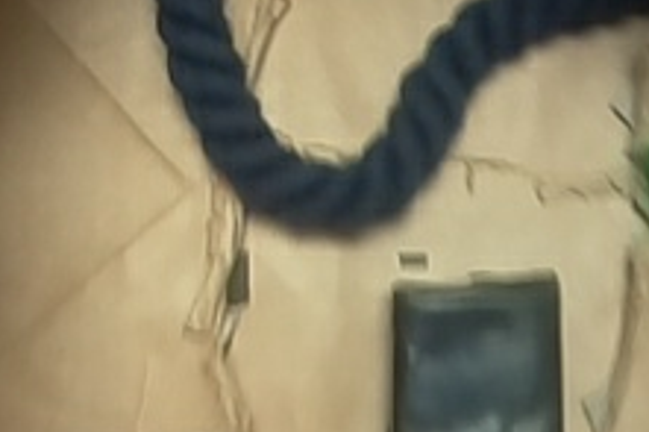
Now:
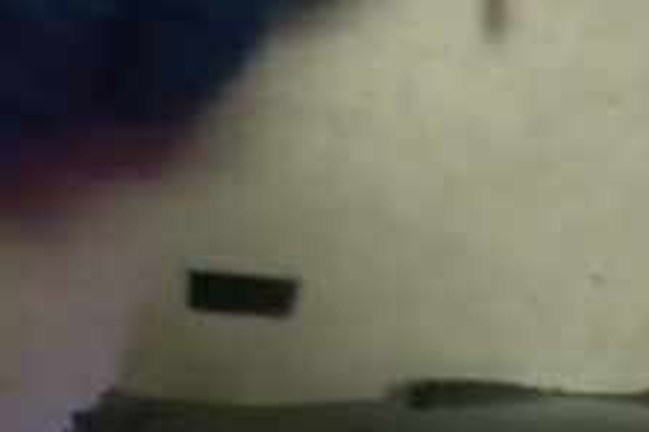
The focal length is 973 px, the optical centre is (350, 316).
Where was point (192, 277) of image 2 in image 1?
[399, 255]
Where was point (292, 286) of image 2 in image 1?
[425, 255]
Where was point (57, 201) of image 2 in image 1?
[366, 239]
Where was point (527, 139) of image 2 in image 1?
[480, 212]
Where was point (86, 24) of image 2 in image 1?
[384, 198]
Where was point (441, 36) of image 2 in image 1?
[455, 190]
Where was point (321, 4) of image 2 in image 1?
[425, 186]
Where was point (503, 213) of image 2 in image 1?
[476, 231]
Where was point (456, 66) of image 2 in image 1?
[460, 197]
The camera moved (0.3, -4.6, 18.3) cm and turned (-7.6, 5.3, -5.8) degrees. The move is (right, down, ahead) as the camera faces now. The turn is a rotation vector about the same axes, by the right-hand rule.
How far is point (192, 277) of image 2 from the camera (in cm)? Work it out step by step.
Same point in image 1: (399, 255)
Lens distortion: small
With the camera's turn undone = (399, 255) rotated by (7.6, -5.3, 5.8) degrees = (322, 125)
Shift in y = 125 - 277 = -152 px
Pixels from centre = 125 - 316 = -191 px
Depth = (focal length * move down - pixels from centre * move ahead) / shift = (973 * (-4.6) - (-191) * 18.3) / (-152) = (-4475.8 - (-3495.3)) / (-152) = -980.5 / (-152) = 6.5 cm
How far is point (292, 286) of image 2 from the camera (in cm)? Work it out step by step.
Same point in image 1: (425, 255)
Lens distortion: small
With the camera's turn undone = (425, 255) rotated by (7.6, -5.3, 5.8) degrees = (348, 128)
Shift in y = 128 - 286 = -158 px
Pixels from centre = 128 - 316 = -188 px
Depth = (focal length * move down - pixels from centre * move ahead) / shift = (973 * (-4.6) - (-188) * 18.3) / (-158) = (-4475.8 - (-3440.4)) / (-158) = -1035.4 / (-158) = 6.6 cm
